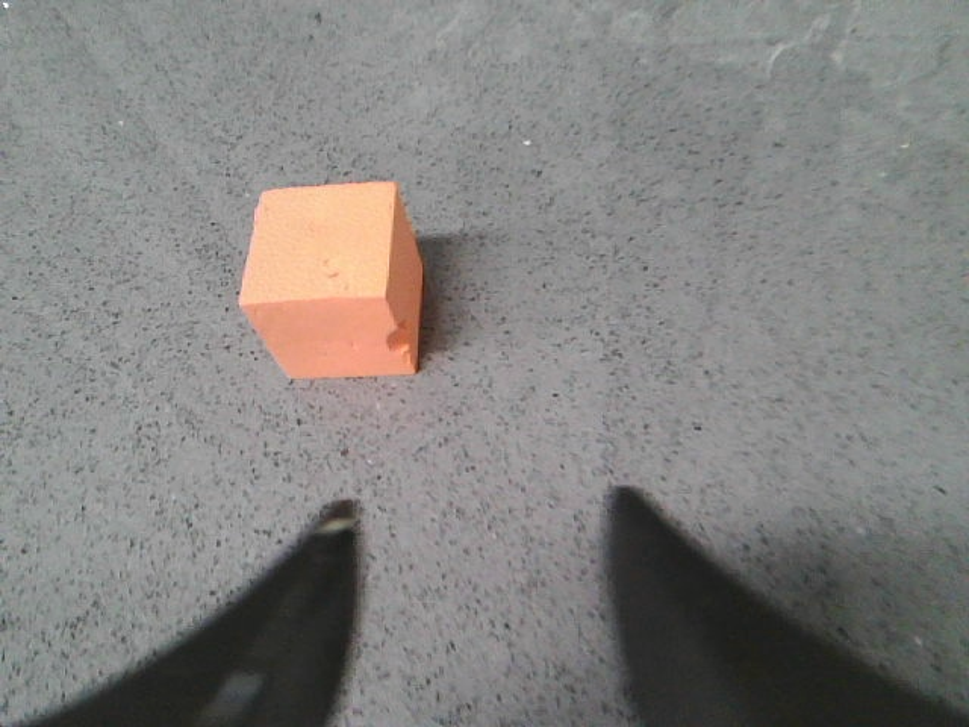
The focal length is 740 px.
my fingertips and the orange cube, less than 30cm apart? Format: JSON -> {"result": true}
